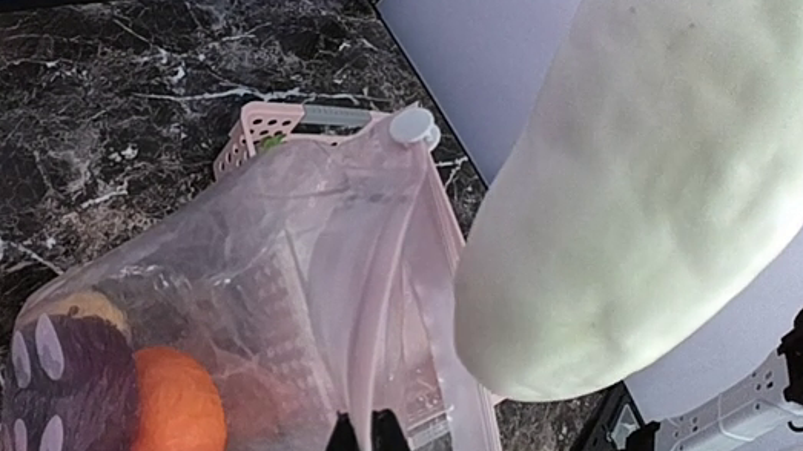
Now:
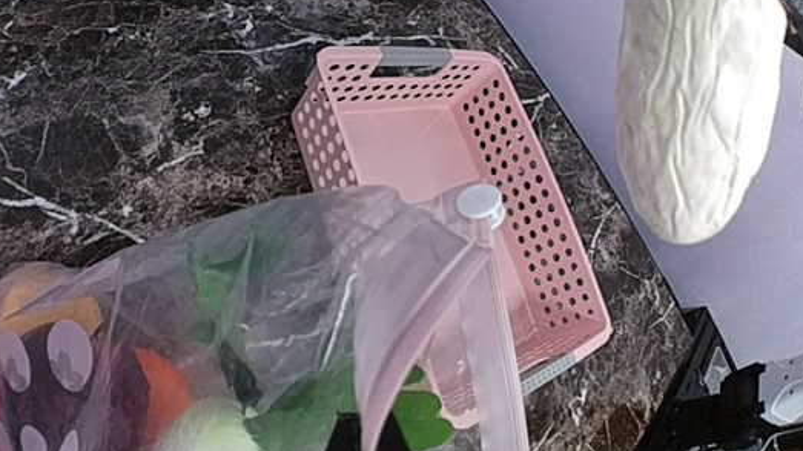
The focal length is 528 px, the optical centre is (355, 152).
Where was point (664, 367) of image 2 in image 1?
[570, 423]
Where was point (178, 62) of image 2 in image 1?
[110, 102]
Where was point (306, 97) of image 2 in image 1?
[228, 147]
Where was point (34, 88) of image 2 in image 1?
out of view
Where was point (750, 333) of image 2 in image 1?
[659, 392]
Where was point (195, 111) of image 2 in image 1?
[122, 152]
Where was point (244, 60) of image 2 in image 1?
[173, 106]
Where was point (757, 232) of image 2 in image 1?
hidden
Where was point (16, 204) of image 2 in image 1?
out of view
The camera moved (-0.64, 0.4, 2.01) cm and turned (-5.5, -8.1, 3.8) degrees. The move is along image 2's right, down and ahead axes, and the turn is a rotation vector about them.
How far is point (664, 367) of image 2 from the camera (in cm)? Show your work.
Match in image 1: (570, 423)
Lens distortion: too large to triangulate
Estimated depth ≈ 55.1 cm
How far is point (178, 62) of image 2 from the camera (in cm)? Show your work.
Match in image 1: (110, 102)
Lens distortion: too large to triangulate
Estimated depth ≈ 43.1 cm
